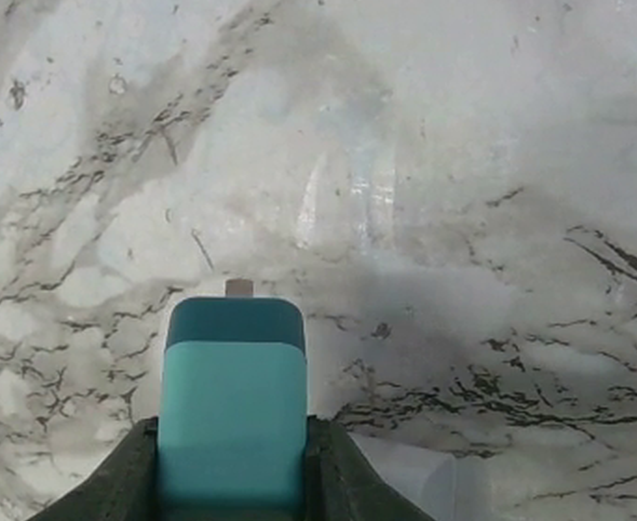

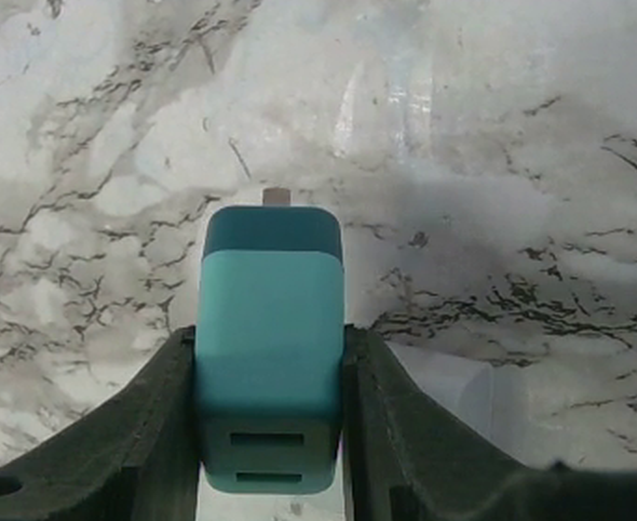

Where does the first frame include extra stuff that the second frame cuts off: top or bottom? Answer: top
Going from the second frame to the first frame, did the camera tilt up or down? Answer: up
